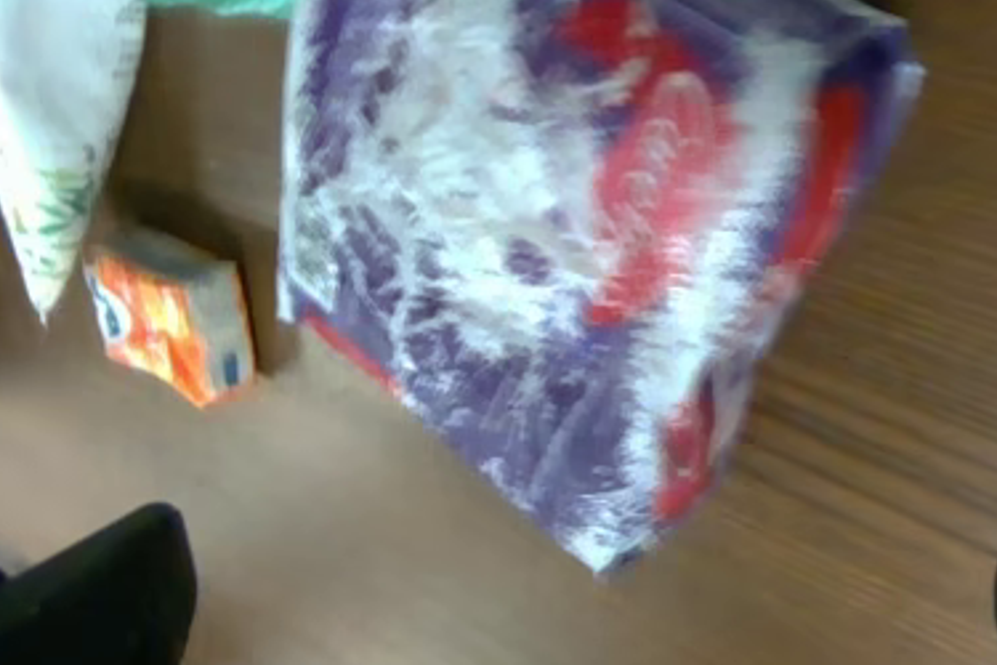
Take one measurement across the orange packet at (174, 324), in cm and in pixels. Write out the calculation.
Actual span ≈ 7.0 cm
Endpoints: (148, 228), (197, 405)
Apparent span = sqrt((197 - 148)^2 + (405 - 228)^2) = 184 px
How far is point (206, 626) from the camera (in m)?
0.088
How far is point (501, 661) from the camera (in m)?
0.300
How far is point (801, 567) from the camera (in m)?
0.221
